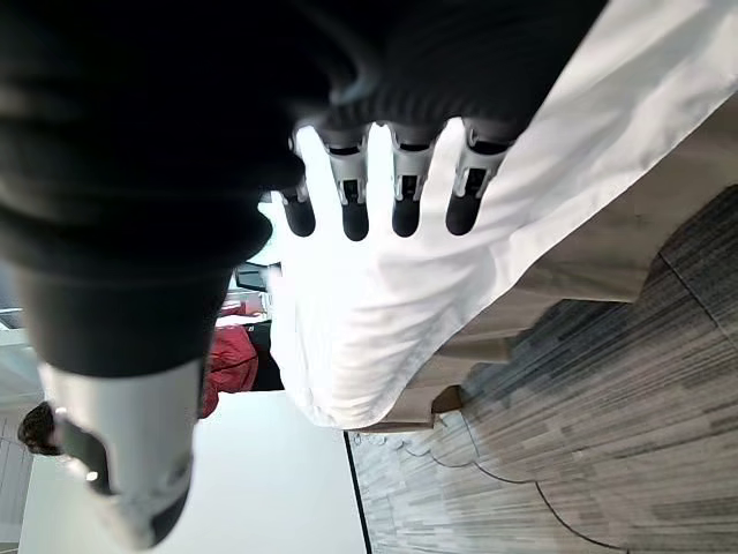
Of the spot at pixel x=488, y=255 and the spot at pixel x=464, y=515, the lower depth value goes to the spot at pixel x=488, y=255.
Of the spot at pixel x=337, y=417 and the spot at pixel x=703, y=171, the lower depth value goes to the spot at pixel x=703, y=171.
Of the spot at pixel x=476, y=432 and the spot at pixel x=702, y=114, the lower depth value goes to the spot at pixel x=702, y=114.
